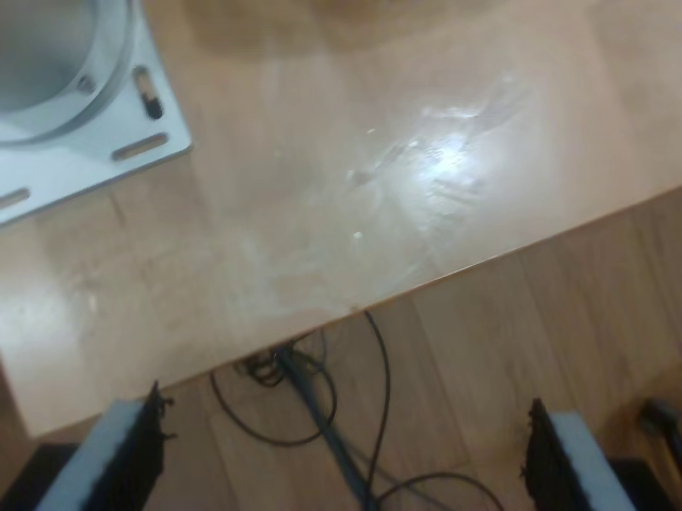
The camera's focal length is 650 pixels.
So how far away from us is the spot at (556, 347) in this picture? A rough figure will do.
Somewhere near 122 cm.
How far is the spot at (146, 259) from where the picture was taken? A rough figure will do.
That's 35 cm.
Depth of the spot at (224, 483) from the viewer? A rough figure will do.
It's about 122 cm away.
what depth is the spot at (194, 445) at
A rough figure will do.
It's roughly 122 cm from the lens.
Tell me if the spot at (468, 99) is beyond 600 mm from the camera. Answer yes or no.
No.
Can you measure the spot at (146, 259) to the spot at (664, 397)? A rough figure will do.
My estimate is 115 cm.
